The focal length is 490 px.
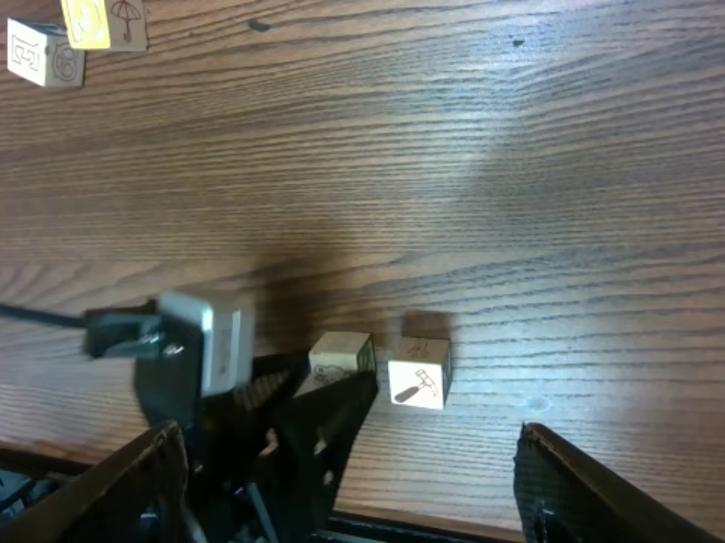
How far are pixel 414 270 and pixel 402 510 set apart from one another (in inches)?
7.34

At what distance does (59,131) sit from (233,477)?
26.9 cm

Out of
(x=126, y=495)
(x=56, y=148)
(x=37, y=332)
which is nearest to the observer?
(x=126, y=495)

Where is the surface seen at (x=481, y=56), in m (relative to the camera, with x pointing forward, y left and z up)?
(0.232, -0.056, 0.102)

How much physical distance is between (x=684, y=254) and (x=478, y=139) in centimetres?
11.2

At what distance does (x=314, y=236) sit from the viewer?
0.969 feet

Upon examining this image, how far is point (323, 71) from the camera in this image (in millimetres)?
258

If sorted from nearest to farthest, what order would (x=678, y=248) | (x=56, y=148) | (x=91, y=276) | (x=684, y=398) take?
1. (x=678, y=248)
2. (x=684, y=398)
3. (x=56, y=148)
4. (x=91, y=276)

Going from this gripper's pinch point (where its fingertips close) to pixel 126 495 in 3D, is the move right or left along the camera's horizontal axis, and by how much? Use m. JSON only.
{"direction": "left", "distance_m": 0.032}

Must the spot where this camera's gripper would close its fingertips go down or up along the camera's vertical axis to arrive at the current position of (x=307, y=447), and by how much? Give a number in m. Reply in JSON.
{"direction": "down", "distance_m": 0.044}

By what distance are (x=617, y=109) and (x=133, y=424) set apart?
42.6 centimetres

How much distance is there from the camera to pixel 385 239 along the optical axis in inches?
11.08

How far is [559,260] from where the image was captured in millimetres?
254

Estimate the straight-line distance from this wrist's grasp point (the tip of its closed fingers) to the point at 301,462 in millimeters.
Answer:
134

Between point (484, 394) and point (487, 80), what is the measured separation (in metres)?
0.18

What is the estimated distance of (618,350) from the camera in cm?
26.1

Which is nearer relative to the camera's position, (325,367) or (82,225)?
(325,367)

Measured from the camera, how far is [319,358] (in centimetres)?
29.1

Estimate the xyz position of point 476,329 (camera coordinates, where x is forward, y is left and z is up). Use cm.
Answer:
(28.3, -6.5, -3.3)

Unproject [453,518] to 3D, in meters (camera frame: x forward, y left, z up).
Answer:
(0.339, -0.063, -0.170)

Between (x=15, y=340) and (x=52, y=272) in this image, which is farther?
(x=15, y=340)

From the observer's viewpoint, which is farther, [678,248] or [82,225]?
[82,225]

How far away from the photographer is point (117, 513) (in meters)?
0.07

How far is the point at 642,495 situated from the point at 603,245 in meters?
0.20

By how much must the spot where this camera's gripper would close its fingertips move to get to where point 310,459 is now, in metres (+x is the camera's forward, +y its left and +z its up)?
(0.126, 0.021, -0.051)

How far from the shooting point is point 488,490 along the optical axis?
0.32 meters

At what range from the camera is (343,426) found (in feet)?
0.84
